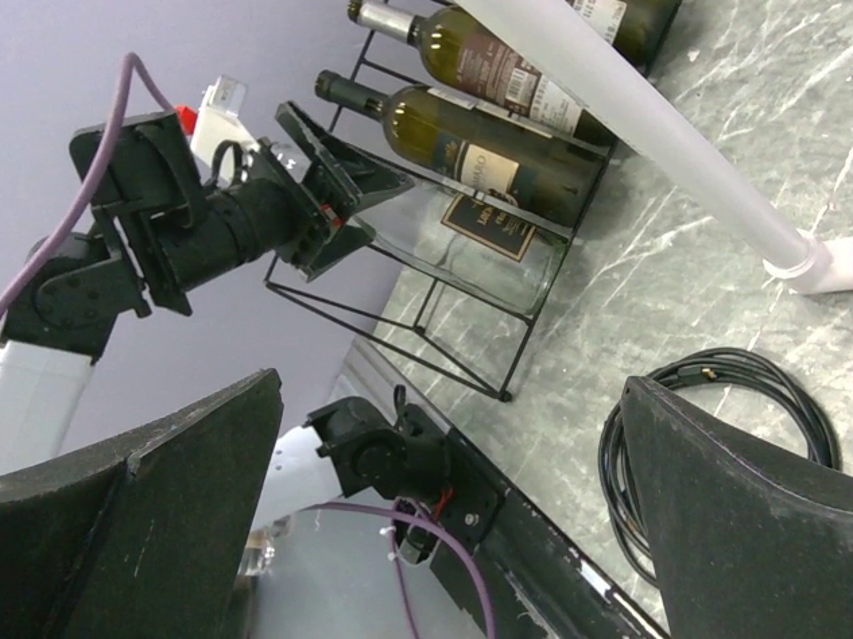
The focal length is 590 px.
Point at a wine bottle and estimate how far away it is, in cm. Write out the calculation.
Position in the image: (506, 159)
Edges: (318, 79), (586, 192)
Span in pixels = √((586 - 318)² + (192 - 79)²) = 291 px
Physical span ≈ 28.8 cm
Depth = focal length · physical span / span in pixels = 590 · 28.8 / 291 = 58.4 cm
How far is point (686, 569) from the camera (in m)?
0.104
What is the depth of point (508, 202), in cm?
56.0
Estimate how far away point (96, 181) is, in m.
0.356
